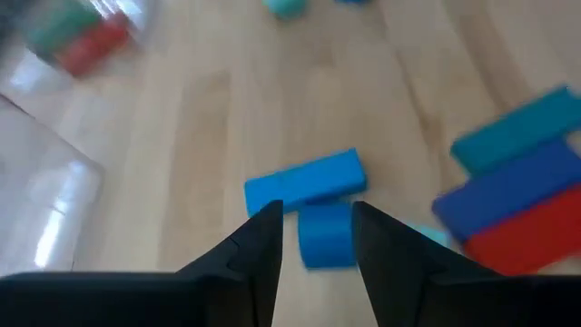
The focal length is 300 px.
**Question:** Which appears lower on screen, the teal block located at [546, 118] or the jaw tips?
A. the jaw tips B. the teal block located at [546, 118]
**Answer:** A

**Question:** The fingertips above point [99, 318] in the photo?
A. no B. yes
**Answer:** B

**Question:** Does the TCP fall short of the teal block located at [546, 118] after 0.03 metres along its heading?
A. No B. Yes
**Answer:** B

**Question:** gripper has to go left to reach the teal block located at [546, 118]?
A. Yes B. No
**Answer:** B

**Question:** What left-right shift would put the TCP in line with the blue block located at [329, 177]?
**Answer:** Right by 0.01 metres

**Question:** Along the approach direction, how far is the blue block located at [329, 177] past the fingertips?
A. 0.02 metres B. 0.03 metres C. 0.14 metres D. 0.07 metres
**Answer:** D

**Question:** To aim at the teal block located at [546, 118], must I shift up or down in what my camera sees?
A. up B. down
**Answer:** A

